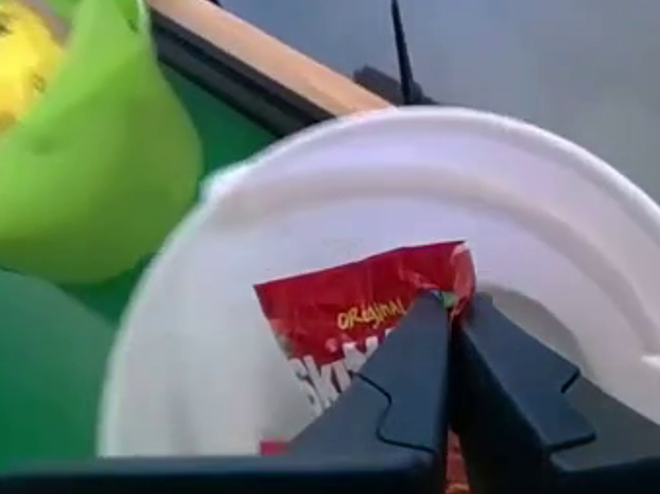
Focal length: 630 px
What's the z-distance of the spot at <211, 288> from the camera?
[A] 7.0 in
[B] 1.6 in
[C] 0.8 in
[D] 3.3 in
A

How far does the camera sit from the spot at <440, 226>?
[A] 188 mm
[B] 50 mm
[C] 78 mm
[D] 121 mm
A

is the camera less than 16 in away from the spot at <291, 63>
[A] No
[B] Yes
B

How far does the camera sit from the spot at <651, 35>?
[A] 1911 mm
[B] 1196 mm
B

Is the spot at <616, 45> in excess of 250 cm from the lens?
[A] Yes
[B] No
B

